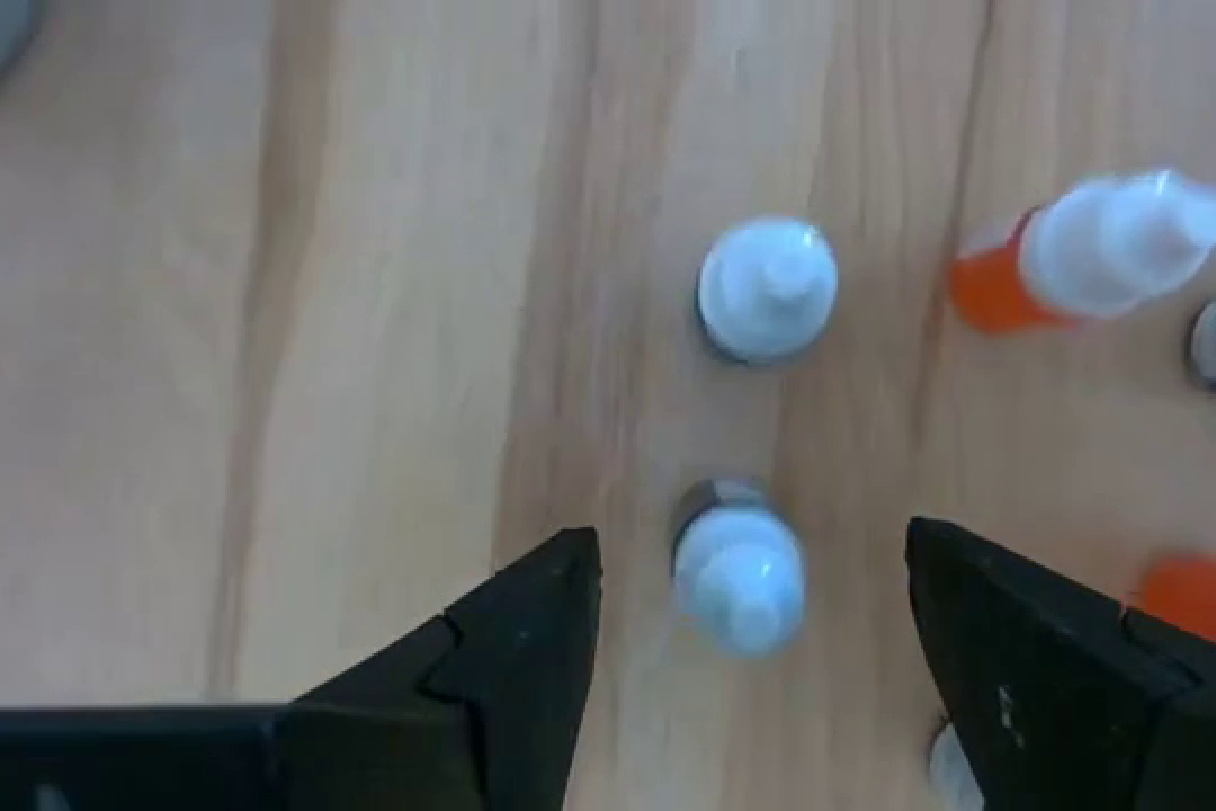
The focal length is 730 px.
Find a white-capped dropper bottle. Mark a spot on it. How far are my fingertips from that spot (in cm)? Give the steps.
Where the fingertips would meet: at (748, 541), depth ≈ 11.0 cm
White-capped dropper bottle: at (1097, 251), depth ≈ 9.0 cm
Ahead = object depth - fingertip depth = 9.0 - 11.0 = -2.0 cm
Right of the fingertips ≈ 4.2 cm
Down from the fingertips ≈ -3.9 cm
Distance = sqrt(ahead^2 + right^2 + down^2) = sqrt((-2.0)^2 + 4.2^2 + (-3.9)^2) = 6.1 cm
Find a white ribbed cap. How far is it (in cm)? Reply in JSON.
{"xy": [769, 271], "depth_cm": 8.3}
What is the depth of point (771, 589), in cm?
8.4
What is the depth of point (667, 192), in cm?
12.0
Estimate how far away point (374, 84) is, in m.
0.118
